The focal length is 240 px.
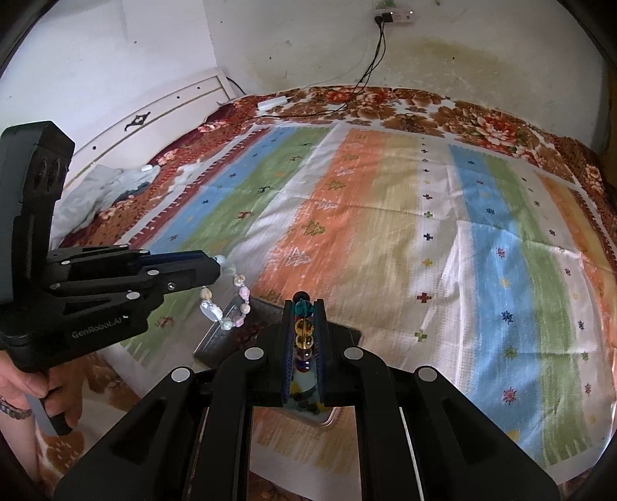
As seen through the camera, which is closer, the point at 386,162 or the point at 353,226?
the point at 353,226

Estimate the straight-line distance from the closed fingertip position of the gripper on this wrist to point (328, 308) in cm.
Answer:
17.0

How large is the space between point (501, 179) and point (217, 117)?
1.17 m

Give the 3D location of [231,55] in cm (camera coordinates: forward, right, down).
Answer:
(93.1, -42.5, -109.8)

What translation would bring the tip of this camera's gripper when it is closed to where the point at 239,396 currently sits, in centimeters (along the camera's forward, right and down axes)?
(-7.1, -2.1, 0.6)

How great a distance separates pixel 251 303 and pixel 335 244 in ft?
0.58

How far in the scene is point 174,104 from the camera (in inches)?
33.07

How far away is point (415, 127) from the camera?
2.212 ft

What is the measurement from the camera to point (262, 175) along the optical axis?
0.55 m

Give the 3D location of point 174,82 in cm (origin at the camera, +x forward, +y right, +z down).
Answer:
(80.7, -66.3, -84.4)

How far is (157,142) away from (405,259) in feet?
3.49

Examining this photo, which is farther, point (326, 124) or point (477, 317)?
point (326, 124)

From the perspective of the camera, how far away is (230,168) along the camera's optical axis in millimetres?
603

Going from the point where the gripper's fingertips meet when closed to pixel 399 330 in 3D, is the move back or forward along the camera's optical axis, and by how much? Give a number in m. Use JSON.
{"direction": "forward", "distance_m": 0.126}

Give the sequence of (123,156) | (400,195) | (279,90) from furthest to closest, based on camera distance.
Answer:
(279,90)
(123,156)
(400,195)

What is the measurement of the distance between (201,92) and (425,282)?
1.31 m

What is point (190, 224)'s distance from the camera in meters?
0.45

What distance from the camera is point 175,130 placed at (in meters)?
0.87

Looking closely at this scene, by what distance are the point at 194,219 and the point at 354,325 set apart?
38.7 centimetres

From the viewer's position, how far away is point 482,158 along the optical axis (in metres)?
0.52

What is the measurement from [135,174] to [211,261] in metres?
0.79

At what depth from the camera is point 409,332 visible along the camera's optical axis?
0.25 metres

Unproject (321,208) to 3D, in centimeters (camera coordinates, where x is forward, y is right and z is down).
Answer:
(43.4, 2.5, -8.2)

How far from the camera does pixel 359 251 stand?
1.158 ft

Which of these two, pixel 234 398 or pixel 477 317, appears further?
pixel 477 317

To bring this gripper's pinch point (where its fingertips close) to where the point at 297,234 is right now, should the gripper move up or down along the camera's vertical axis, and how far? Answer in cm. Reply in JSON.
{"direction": "up", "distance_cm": 6.7}

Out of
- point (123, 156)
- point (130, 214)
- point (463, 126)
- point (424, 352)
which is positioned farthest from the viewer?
point (123, 156)
